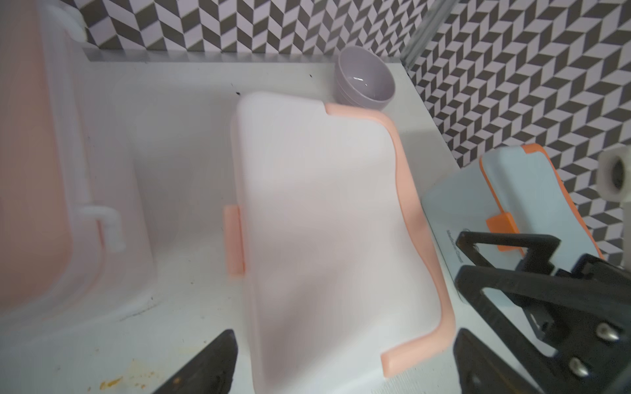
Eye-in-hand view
Q: So which is further, the surface at (523,82) or the surface at (515,346)?
A: the surface at (523,82)
Q: Which one is deeper in the image, the surface at (434,114) or the surface at (204,336)?
A: the surface at (434,114)
Q: Looking at this photo, what's the depth of the surface at (433,344)? A rough figure will do.
A: about 162 millimeters
Q: Find the distance between the surface at (378,154) and the surface at (523,82). A rough figure will do.
A: about 467 millimeters
